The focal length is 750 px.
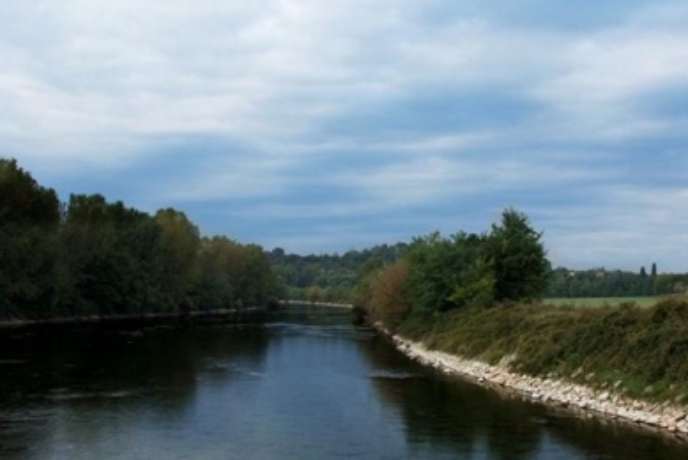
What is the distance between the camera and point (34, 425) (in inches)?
1008

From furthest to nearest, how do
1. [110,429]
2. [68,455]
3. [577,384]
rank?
1. [577,384]
2. [110,429]
3. [68,455]

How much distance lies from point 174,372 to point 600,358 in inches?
932

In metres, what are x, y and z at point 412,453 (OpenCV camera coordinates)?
(2.08, 6.73, 22.14)

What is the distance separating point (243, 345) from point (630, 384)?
41.3m

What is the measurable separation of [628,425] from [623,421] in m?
0.85

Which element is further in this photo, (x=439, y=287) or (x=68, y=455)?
(x=439, y=287)

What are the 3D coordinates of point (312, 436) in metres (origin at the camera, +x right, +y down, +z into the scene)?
(-1.05, 6.90, 24.86)

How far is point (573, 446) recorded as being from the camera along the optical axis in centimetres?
2287

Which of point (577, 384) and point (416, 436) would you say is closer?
point (416, 436)

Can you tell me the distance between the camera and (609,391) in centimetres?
3110

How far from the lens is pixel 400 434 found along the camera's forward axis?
25.2m

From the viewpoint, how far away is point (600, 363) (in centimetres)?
3387

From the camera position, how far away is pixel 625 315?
35.1 metres

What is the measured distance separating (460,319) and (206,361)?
801 inches

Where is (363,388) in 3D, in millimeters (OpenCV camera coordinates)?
(1018, 8129, 38111)

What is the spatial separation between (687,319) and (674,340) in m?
2.73

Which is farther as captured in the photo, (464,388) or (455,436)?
(464,388)

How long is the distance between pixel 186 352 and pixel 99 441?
113 feet

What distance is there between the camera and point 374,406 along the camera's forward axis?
31.9 meters

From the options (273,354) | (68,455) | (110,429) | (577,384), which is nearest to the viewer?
(68,455)

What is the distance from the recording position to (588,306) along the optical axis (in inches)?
1705

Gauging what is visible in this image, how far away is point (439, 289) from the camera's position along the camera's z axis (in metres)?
66.3
